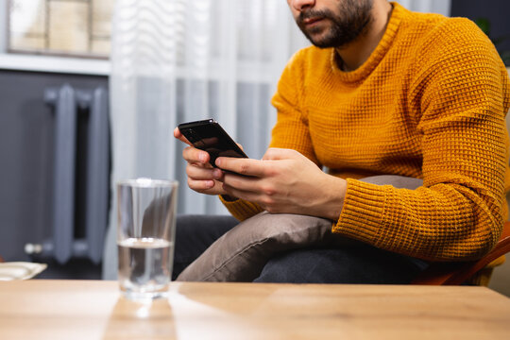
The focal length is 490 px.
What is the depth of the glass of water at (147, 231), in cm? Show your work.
Edges: (147, 178), (147, 299)
Actual size ≈ 12.4 cm
Size in pixels = 299 - 178 = 121 px
Distance from the camera = focal length × actual size / size in pixels = 490 × 12.4 / 121 = 50.2 cm
